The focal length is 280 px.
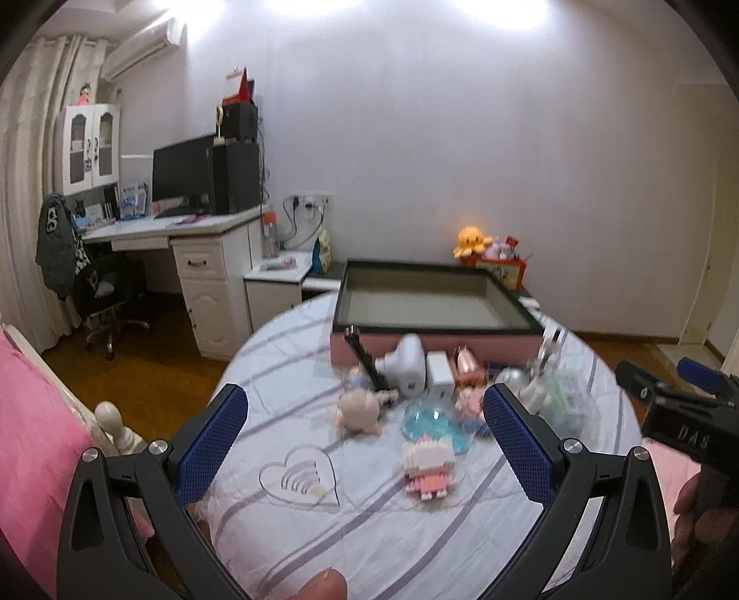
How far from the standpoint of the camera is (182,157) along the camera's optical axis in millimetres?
1275

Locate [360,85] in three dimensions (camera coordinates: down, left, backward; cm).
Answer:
(-115.7, 1.4, -118.5)

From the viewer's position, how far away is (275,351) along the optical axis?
0.356 meters

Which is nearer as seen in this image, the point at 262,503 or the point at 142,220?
the point at 262,503

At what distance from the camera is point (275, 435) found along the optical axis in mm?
238

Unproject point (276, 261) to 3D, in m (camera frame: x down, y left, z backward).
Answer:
(-0.228, 0.458, -1.455)

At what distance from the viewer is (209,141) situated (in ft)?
4.031

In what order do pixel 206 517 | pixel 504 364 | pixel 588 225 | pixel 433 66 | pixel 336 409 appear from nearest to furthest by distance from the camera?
pixel 206 517, pixel 336 409, pixel 504 364, pixel 433 66, pixel 588 225

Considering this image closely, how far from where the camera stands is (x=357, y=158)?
1.377 meters

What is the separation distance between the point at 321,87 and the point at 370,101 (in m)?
0.286

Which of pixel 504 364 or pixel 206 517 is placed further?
pixel 504 364

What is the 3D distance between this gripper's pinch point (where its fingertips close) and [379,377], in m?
0.161

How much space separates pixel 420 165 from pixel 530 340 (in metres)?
1.294

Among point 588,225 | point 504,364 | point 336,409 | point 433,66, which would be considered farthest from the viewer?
point 588,225

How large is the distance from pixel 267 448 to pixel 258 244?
4.531 ft

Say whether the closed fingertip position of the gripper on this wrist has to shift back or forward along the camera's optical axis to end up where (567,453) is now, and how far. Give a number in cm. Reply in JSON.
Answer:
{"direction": "back", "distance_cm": 7.3}

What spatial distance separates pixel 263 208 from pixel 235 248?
0.364 m

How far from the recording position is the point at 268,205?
1506 millimetres

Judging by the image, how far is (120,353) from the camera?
128.7 centimetres

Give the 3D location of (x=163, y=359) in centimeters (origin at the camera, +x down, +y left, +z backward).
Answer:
(32.0, 114.1, -132.3)

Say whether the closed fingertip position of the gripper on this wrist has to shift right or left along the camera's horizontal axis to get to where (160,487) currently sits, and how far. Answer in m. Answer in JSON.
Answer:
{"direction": "left", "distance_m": 0.049}

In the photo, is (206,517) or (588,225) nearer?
(206,517)

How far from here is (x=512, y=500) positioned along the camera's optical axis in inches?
6.86

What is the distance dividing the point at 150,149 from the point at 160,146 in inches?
4.74

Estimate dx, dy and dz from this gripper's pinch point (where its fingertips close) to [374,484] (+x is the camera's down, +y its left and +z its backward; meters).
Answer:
(0.113, -0.010, -0.069)

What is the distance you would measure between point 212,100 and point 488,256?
187.9 cm

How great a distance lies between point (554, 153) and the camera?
1.191m
